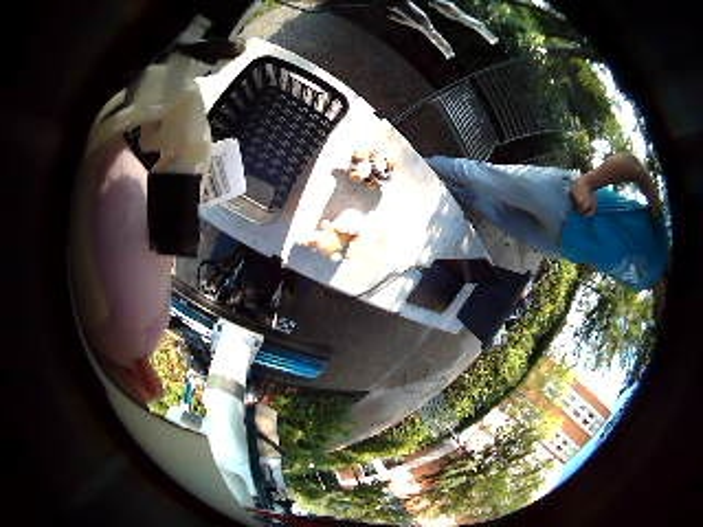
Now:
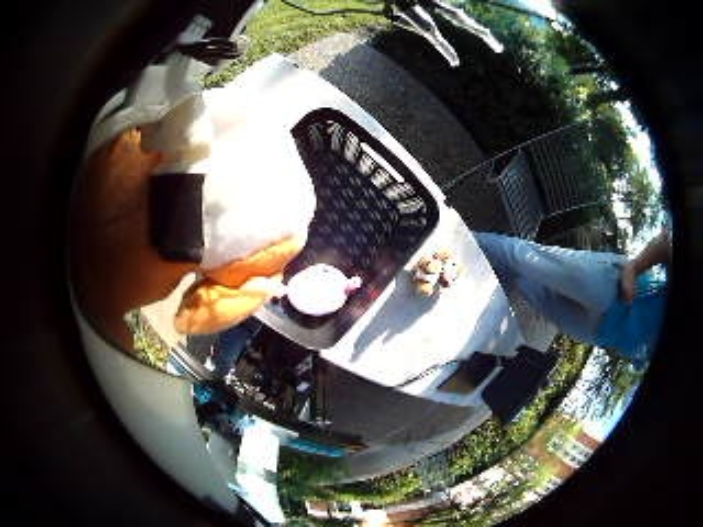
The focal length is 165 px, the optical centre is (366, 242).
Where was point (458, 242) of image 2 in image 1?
[391, 145]
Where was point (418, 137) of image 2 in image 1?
[366, 78]
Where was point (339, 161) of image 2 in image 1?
[278, 93]
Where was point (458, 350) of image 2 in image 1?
[416, 254]
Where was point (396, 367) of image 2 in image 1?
[354, 273]
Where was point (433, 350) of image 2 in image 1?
[390, 255]
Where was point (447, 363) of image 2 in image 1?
[408, 269]
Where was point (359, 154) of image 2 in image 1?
[289, 82]
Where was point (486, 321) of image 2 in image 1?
[441, 228]
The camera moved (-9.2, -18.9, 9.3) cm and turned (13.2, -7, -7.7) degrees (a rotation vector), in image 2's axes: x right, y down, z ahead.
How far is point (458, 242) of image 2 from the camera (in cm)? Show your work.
Match in image 1: (391, 145)
Lens distortion: too large to triangulate
Estimated depth ≈ 47.5 cm
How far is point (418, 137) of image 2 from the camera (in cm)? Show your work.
Match in image 1: (366, 78)
Lens distortion: too large to triangulate
Estimated depth ≈ 93.1 cm
